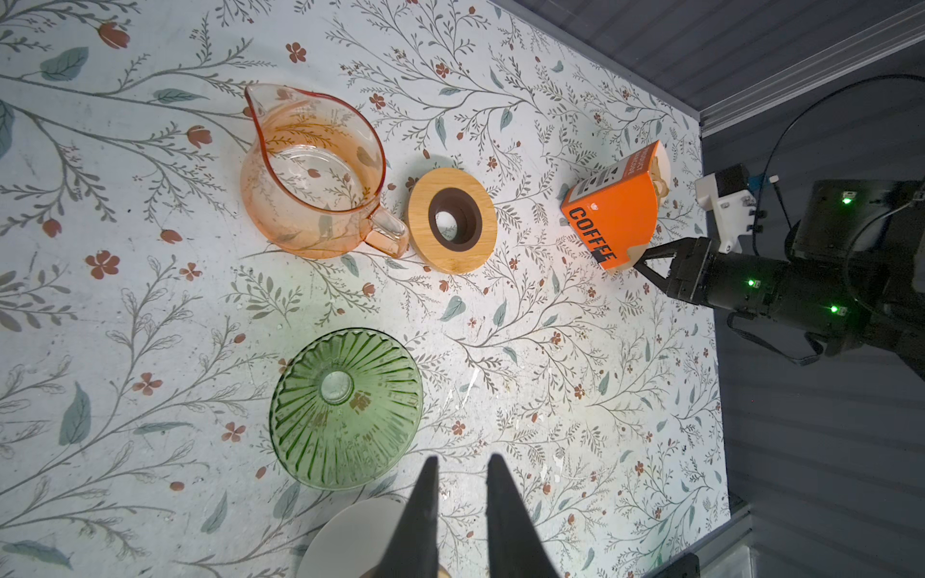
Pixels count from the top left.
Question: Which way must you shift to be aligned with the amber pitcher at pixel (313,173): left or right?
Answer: left

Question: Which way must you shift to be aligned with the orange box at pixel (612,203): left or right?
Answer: right

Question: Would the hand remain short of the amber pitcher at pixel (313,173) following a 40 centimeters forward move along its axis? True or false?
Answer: False

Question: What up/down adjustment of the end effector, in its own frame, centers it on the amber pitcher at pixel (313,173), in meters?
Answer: 0.045 up

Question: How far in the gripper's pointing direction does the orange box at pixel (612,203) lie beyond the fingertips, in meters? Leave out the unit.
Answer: 0.324

